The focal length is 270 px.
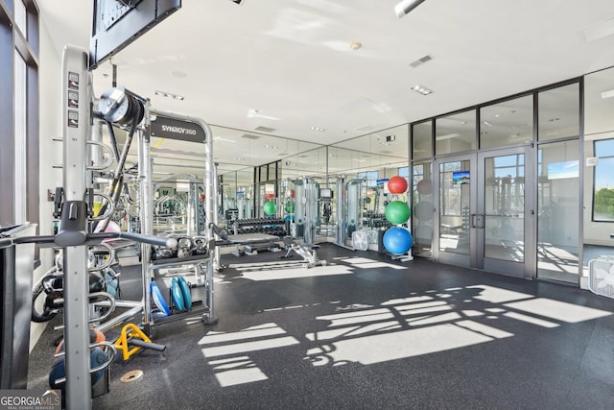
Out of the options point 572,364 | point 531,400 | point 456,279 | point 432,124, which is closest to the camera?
point 531,400

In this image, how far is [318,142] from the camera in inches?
338

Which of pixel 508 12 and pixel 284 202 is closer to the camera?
pixel 508 12

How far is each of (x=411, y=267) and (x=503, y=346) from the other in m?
3.03

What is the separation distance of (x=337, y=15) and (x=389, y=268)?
435 cm

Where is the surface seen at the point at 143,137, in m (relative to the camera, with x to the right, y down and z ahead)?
(-1.62, -0.67, 2.67)

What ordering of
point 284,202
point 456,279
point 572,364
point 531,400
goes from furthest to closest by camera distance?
point 284,202, point 456,279, point 572,364, point 531,400

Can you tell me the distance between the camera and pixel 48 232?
319 cm

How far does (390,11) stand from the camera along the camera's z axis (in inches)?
107

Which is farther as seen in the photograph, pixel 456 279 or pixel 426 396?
pixel 456 279

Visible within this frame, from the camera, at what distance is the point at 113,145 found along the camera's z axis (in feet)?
6.04

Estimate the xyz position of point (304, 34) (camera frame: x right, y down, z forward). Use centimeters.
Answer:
(-3, -195, 308)

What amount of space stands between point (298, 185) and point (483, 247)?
4.44 m

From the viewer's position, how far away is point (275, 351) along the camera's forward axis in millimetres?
2359

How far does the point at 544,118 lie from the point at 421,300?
3.78m

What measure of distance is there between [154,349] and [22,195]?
1.98 meters

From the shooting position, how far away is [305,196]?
22.6 feet

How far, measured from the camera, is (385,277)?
470cm

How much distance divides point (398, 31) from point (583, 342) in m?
3.63

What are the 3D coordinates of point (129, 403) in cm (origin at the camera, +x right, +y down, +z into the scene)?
(-115, 129, 175)

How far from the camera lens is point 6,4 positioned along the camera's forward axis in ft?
7.22

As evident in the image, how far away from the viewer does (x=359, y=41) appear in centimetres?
322

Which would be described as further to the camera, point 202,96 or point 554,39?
point 202,96
